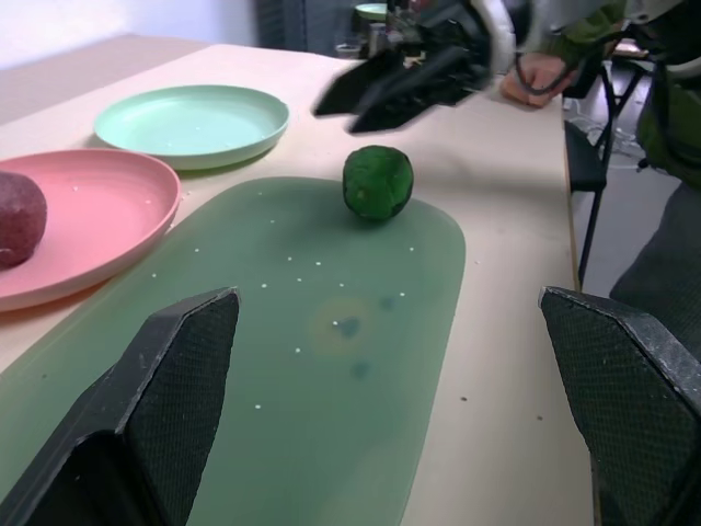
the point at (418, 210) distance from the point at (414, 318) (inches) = 4.7
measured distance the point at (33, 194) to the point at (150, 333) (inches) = 10.7
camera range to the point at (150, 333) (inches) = 2.8
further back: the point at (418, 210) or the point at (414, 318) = point at (418, 210)
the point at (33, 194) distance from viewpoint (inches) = 10.8
